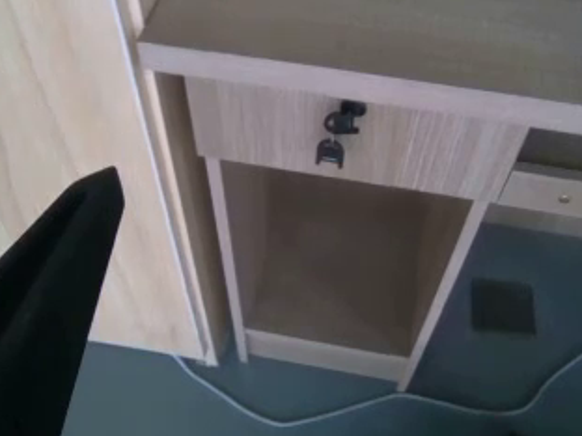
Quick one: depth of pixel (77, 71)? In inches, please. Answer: about 20.5 inches
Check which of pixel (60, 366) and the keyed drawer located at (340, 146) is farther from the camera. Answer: the keyed drawer located at (340, 146)
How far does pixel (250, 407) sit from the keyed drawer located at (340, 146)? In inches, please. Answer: about 26.6 inches
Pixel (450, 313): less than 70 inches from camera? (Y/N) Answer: Y
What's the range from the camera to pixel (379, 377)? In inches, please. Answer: about 42.3 inches
